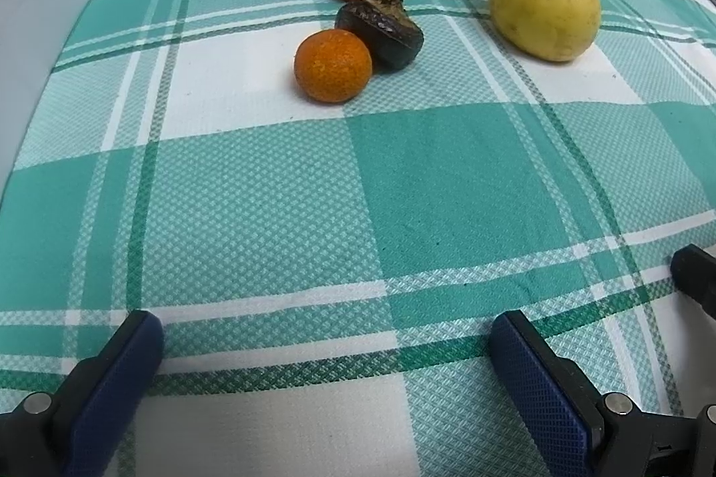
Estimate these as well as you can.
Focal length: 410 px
Does the orange fruit located at [332, 62] fit in 5.4 cm of space side to side?
Answer: yes
